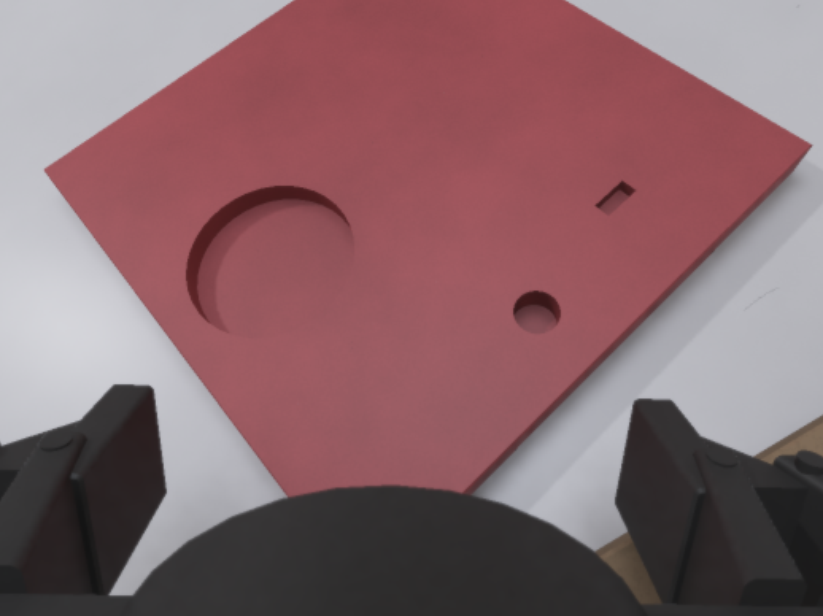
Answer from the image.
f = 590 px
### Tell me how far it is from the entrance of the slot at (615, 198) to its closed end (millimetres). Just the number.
5

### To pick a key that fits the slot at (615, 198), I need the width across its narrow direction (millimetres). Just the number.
5

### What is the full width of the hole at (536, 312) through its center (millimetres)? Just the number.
13

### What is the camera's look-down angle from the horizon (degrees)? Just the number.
66

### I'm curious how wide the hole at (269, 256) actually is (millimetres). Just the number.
53

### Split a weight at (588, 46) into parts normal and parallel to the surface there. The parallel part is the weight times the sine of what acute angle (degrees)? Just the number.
0

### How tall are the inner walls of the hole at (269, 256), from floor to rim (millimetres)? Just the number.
8

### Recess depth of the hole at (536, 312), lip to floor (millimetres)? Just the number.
10

